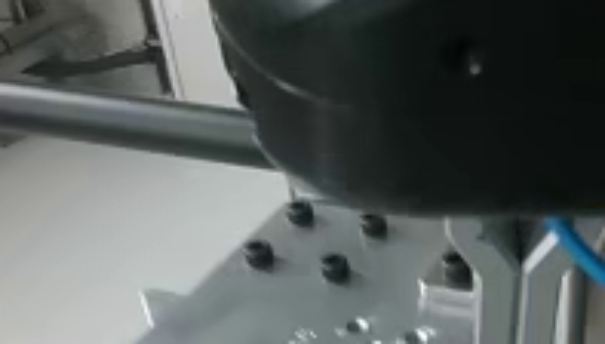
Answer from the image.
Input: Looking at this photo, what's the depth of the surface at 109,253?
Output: about 1.71 m
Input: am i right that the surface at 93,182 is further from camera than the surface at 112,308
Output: yep
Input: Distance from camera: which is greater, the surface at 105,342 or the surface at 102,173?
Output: the surface at 102,173
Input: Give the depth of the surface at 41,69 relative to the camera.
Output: about 2.26 m
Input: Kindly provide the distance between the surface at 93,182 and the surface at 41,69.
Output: about 0.43 m
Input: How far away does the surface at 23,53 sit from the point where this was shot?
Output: about 2.16 m
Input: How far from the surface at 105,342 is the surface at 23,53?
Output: about 0.89 m
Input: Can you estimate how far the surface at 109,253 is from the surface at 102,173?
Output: about 0.32 m
